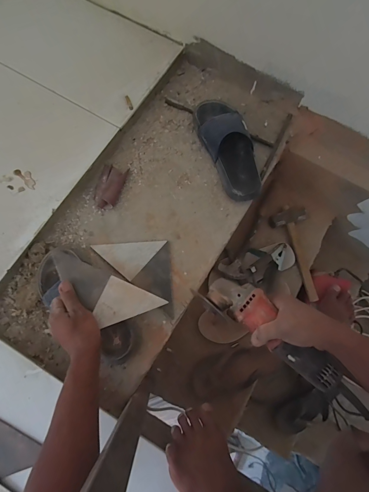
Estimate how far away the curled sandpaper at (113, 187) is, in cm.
65.4
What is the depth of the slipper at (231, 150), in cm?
66.3
